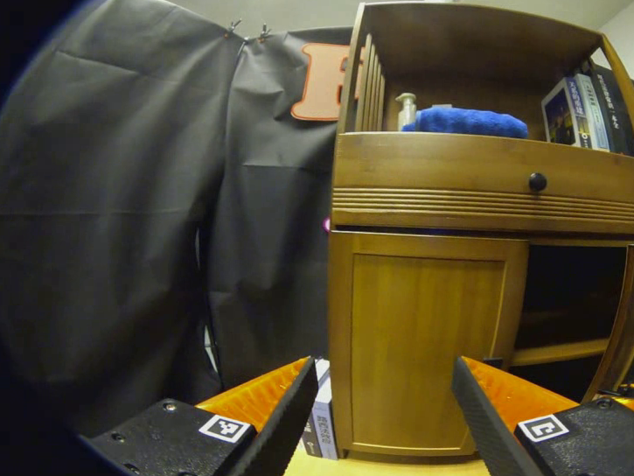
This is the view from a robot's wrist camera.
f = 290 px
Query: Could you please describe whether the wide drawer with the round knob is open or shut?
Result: The drawer is shut.
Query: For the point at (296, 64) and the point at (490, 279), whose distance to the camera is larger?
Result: point at (296, 64)
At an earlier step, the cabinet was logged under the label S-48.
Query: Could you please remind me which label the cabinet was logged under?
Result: Label S-48
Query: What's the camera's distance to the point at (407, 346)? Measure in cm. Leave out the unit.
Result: 35.4
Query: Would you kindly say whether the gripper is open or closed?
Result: The gripper is open.
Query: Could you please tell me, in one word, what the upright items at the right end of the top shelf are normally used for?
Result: Reading
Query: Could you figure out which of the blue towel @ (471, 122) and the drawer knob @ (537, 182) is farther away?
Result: blue towel
